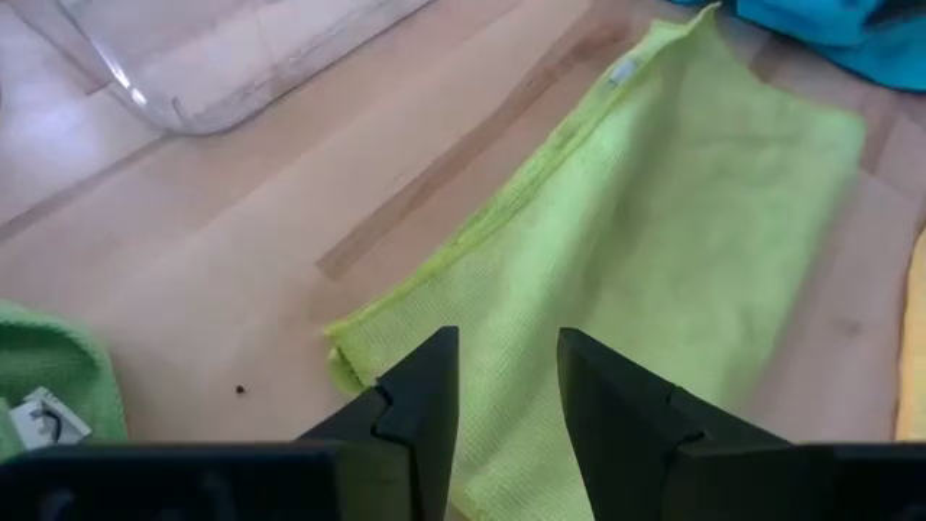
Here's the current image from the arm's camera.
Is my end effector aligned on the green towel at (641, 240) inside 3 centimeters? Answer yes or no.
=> no
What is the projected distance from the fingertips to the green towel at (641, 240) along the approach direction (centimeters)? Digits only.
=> 12.1
